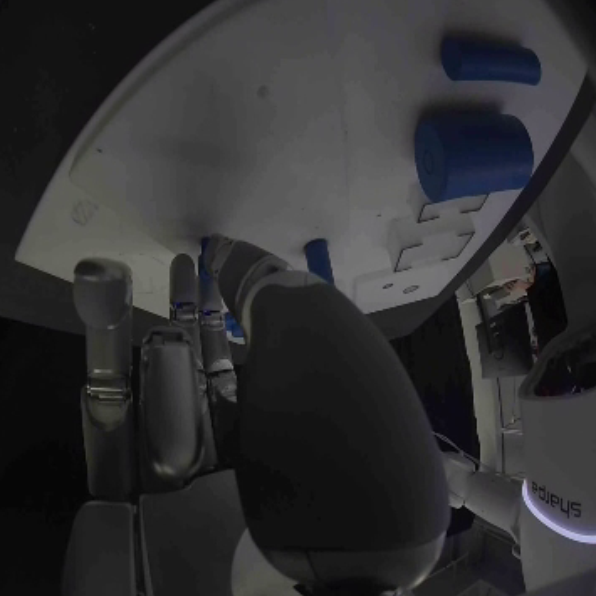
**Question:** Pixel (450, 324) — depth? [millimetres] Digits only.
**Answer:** 1295

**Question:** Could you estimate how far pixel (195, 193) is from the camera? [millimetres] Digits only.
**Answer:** 95

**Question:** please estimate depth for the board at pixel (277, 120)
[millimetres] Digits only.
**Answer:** 77

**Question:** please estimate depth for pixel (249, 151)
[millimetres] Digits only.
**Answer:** 86

